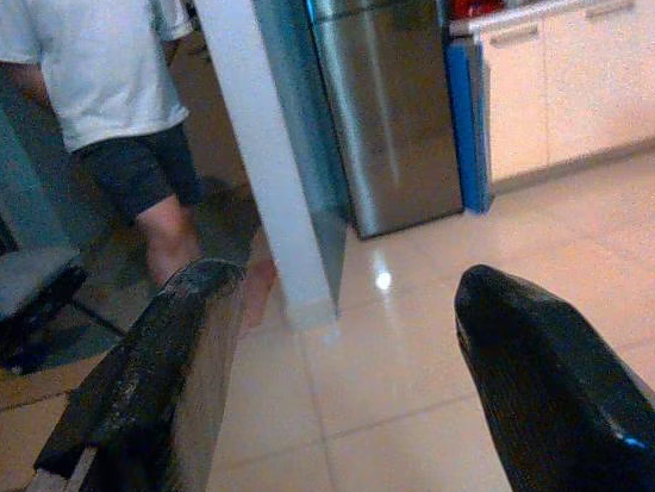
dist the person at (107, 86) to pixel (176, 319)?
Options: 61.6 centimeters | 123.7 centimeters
123.7 centimeters

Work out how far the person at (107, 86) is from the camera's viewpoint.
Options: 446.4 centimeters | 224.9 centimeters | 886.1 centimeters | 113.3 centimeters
113.3 centimeters

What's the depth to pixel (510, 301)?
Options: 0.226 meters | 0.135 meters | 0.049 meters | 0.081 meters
0.081 meters

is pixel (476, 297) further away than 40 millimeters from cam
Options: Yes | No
Yes

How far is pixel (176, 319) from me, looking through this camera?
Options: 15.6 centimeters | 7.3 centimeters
7.3 centimeters

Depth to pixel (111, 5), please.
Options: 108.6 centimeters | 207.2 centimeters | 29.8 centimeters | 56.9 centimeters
108.6 centimeters

